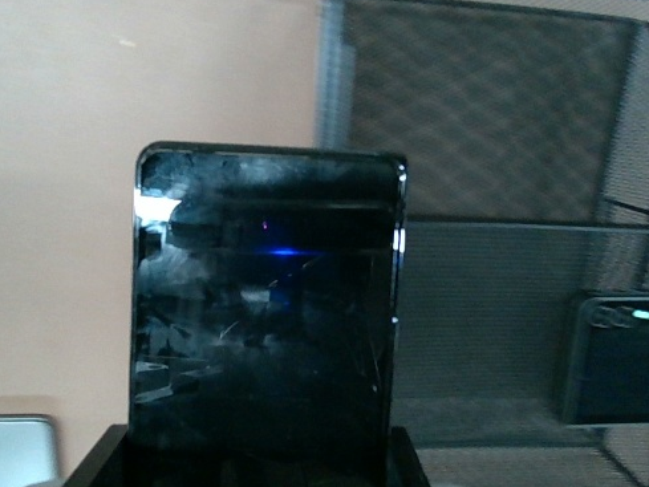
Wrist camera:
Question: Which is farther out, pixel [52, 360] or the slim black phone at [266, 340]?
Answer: Pixel [52, 360] is further away.

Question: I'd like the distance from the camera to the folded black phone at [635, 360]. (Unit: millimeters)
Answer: Roughly 304 millimeters.

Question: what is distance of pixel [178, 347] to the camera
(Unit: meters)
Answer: The depth is 0.136 meters.

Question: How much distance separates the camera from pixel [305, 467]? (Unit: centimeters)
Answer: The depth is 14.0 centimeters.

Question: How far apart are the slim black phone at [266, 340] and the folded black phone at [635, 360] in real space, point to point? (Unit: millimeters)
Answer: About 260 millimeters, straight-line.

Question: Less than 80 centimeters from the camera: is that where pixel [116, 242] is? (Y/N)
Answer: Y

